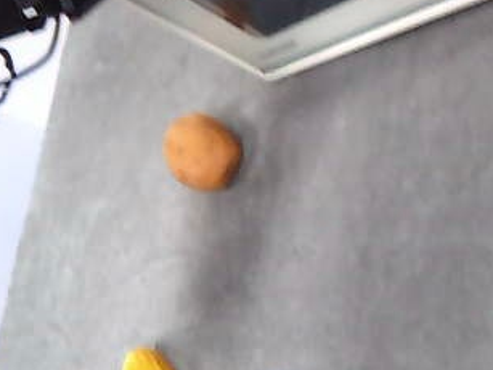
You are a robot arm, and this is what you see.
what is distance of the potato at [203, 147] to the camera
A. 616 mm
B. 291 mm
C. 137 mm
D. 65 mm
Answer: A
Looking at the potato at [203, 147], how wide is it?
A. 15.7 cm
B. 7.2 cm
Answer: B
